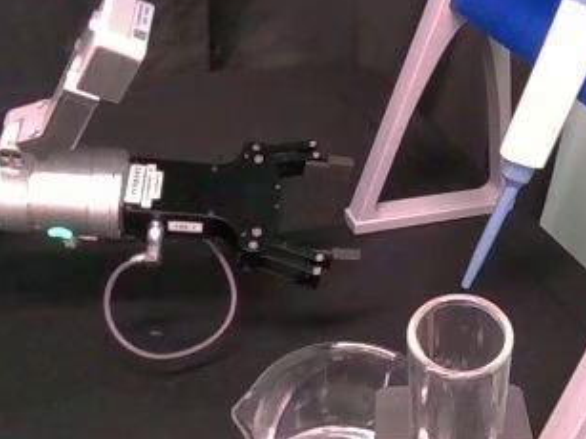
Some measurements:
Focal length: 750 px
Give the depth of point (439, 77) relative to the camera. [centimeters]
About 97.0 centimeters.

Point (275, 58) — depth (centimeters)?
About 94.3 centimeters.

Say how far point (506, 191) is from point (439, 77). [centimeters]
About 53.8 centimeters.

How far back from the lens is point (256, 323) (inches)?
About 22.1 inches.

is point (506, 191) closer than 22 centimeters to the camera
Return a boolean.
False

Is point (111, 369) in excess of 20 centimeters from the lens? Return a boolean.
True

